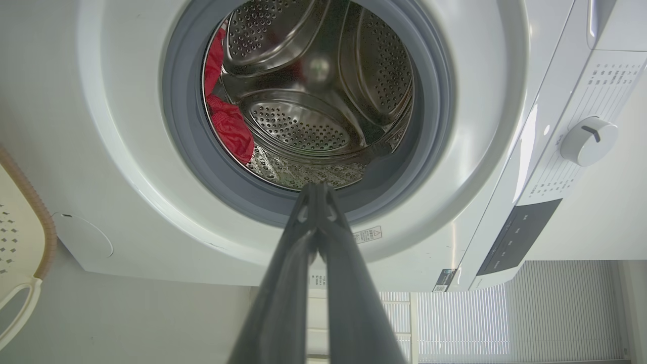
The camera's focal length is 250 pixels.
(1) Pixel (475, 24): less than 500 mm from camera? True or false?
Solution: true
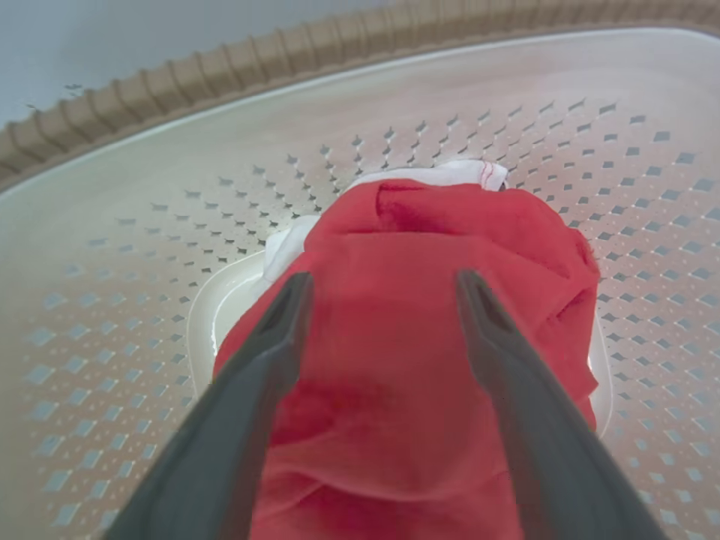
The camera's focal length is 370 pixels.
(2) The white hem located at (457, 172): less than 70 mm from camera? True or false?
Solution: false
